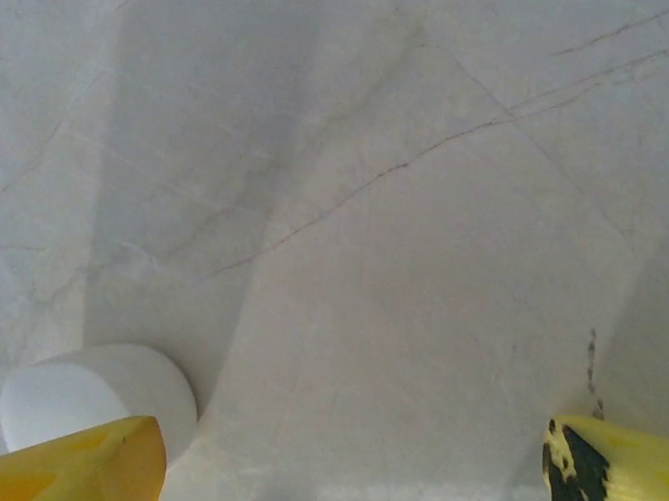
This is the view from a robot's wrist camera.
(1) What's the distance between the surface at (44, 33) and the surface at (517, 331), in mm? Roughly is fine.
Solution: Approx. 156 millimeters.
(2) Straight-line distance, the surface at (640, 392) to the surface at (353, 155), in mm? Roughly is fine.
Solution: Approx. 73 millimeters.
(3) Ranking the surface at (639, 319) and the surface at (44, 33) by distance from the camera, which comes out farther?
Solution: The surface at (44, 33).
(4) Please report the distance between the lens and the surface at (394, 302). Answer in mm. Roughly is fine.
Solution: Approx. 108 millimeters.
